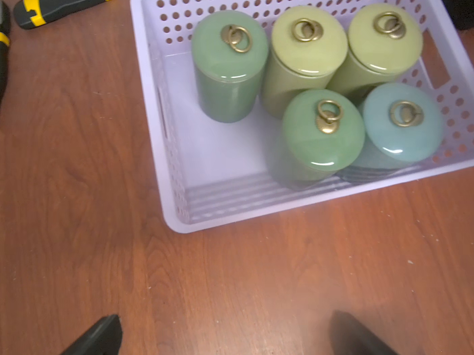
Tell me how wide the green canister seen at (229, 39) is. The green canister seen at (229, 39) is approximately 7.3 cm in width.
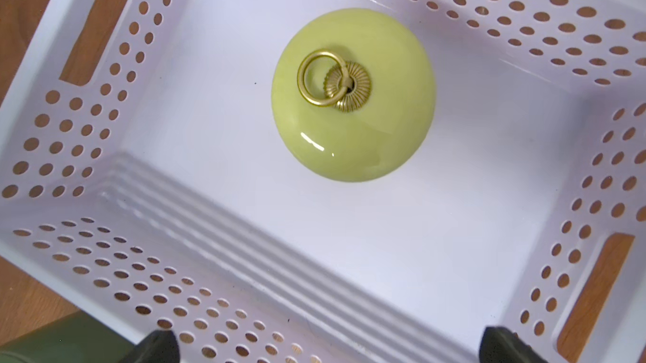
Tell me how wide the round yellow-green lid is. The round yellow-green lid is approximately 7.8 cm in width.
